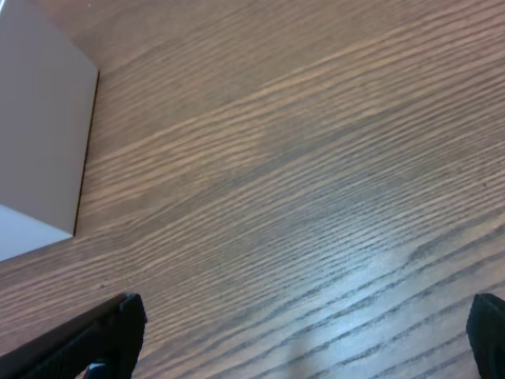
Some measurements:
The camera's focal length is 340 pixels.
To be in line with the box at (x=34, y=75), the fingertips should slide 8.0 inches to the left.
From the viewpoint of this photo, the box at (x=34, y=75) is 10.0 inches away.
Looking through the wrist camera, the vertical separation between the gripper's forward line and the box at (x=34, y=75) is 1.7 inches up.
